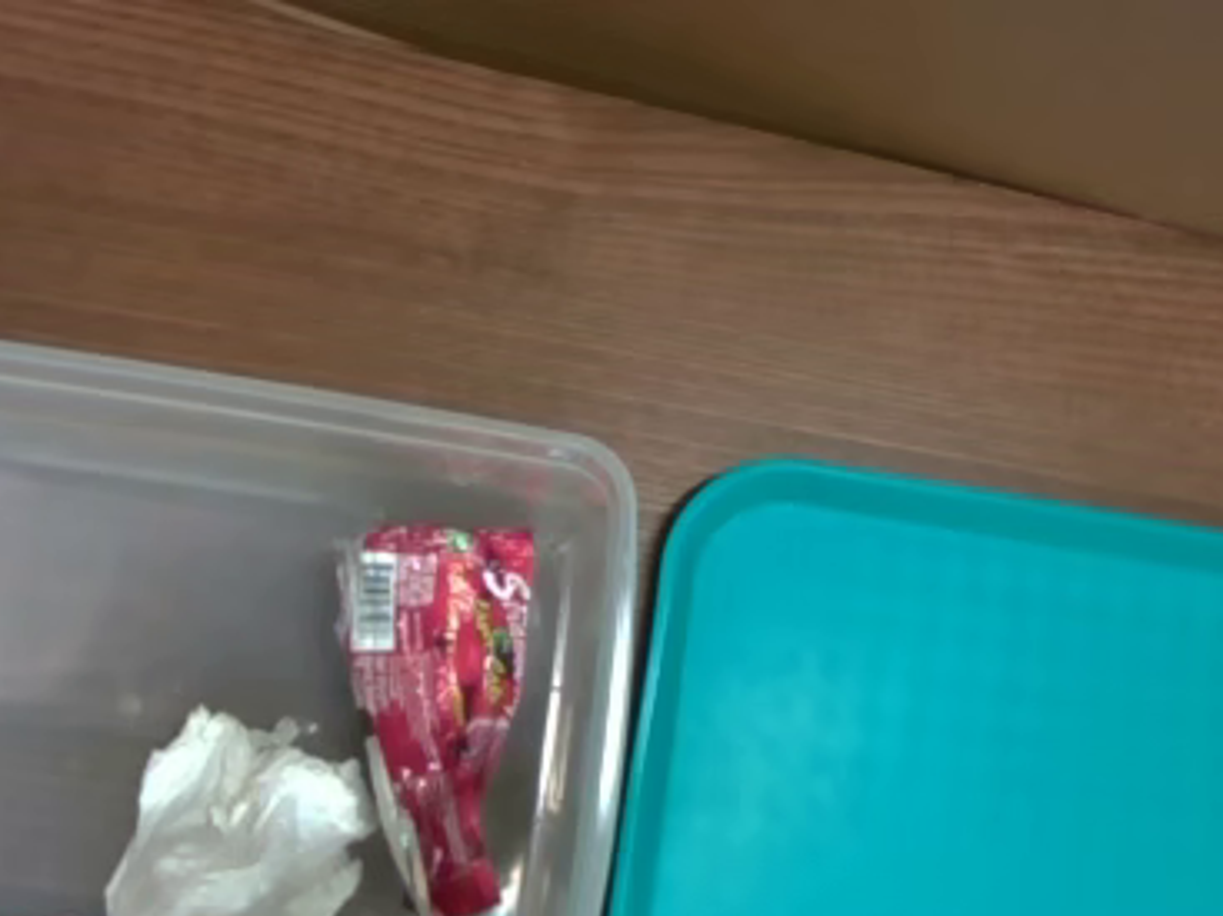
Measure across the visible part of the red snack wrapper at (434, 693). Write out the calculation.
True span ≈ 12.5 cm
Opposite edges: (426, 903), (441, 527)
Apparent span = sqrt((441 - 426)^2 + (903 - 527)^2) = 376 px
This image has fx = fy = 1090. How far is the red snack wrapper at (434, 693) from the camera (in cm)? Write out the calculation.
Distance from the camera = focal length * true span / apparent span = 1090 * 12.5 / 376 = 36.2 cm
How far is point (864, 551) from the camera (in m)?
0.423
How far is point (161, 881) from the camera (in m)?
0.331
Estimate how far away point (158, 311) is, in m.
0.404
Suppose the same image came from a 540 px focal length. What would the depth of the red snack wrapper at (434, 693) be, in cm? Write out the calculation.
Distance from the camera = focal length * true span / apparent span = 540 * 12.5 / 376 = 18.0 cm
